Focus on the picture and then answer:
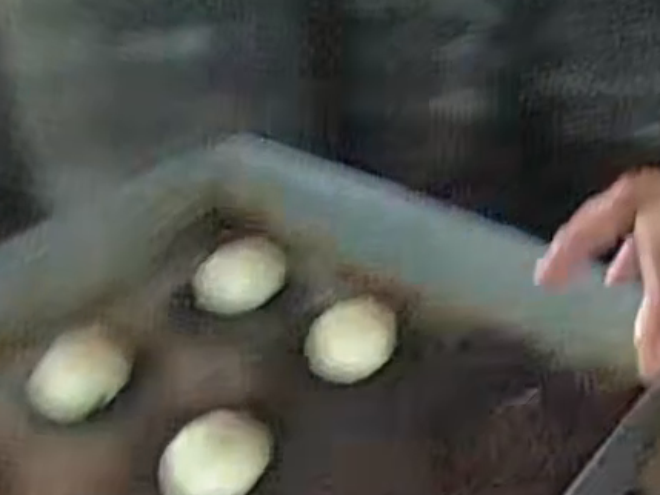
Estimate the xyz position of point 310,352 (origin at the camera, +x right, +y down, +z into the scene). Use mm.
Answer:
(-12, 68, 625)

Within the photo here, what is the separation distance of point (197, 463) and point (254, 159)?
0.294 metres

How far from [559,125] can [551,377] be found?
22.6 cm

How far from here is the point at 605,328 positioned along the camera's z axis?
58.7 centimetres

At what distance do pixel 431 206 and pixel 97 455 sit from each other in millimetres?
266

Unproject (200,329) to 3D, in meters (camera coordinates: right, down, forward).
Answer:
(-0.091, 0.058, 0.686)

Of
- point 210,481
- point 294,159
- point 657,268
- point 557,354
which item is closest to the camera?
point 657,268

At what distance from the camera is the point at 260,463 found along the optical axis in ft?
1.812

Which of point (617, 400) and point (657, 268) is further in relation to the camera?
point (617, 400)

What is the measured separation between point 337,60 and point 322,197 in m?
0.877

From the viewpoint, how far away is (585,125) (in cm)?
69.8

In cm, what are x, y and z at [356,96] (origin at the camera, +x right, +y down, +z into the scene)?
(4.3, -24.7, 155.0)

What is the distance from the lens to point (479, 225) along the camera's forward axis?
62.3 cm

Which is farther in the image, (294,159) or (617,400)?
(294,159)

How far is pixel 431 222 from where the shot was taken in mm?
640

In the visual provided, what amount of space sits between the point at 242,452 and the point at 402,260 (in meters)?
0.175

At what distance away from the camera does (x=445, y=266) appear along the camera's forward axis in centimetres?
62.8

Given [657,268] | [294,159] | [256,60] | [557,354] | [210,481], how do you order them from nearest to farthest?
1. [657,268]
2. [210,481]
3. [557,354]
4. [294,159]
5. [256,60]

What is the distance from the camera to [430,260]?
634 mm

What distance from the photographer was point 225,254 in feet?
2.313

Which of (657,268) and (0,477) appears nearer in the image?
(657,268)

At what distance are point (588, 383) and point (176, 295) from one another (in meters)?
0.289

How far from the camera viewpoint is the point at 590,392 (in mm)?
584
